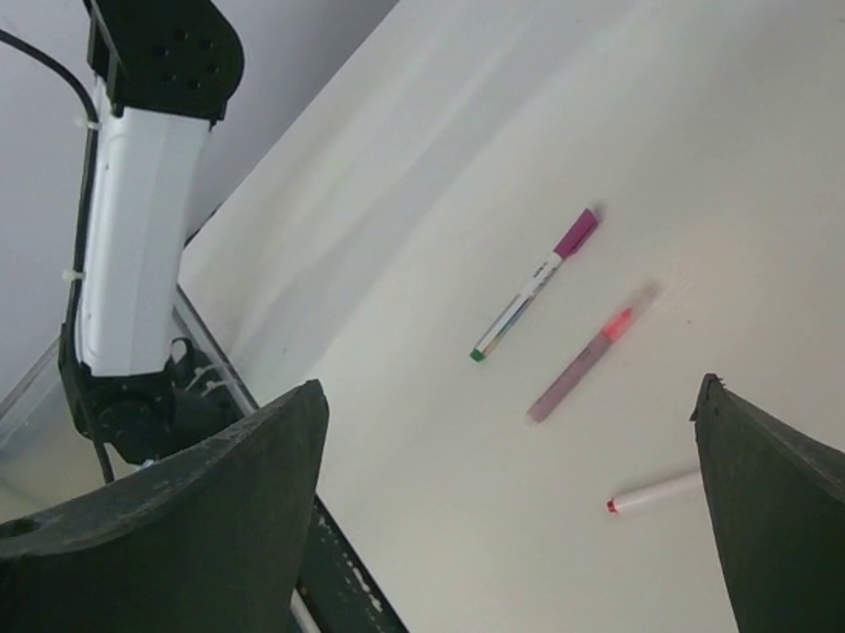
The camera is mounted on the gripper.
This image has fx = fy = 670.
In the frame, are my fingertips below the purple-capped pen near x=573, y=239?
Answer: Yes.
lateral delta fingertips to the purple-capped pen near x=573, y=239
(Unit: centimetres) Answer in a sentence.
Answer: With respect to the gripper tips, the lateral displacement of the purple-capped pen near x=573, y=239 is 4.4 centimetres right.
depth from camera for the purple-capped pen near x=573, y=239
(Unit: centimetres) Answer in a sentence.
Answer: The z-distance from the camera to the purple-capped pen near x=573, y=239 is 49.8 centimetres.
